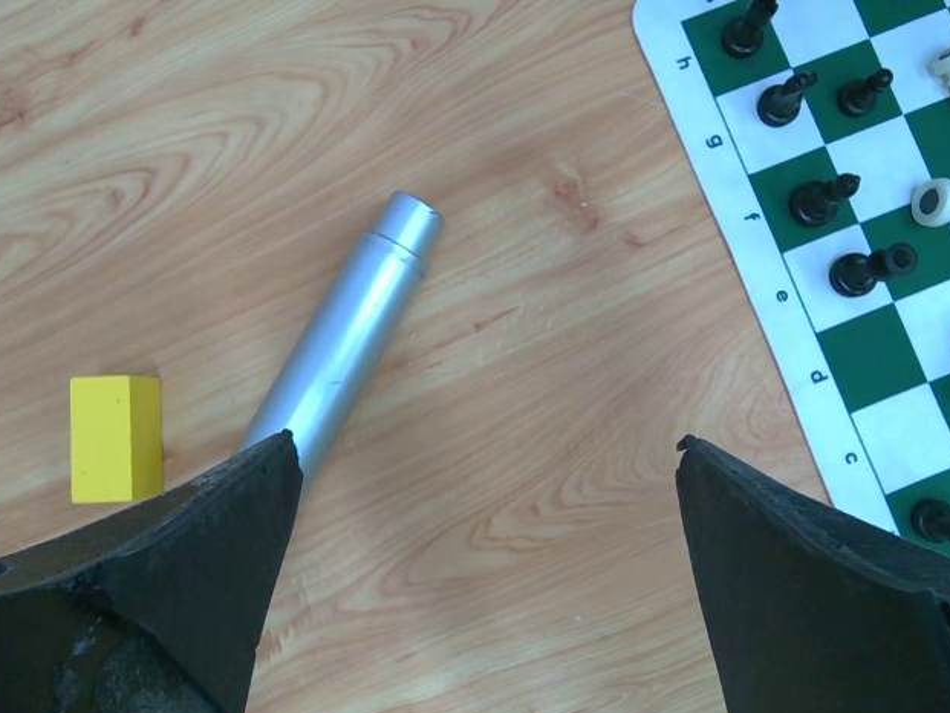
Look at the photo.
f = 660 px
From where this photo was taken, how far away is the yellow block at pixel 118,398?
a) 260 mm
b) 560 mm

a

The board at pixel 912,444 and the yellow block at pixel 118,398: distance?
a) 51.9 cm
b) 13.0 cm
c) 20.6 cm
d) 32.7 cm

d

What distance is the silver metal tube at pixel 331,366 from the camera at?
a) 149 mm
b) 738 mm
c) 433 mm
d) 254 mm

d

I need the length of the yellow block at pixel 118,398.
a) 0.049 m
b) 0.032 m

a

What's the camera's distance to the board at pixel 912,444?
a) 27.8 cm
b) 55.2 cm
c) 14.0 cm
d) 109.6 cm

a

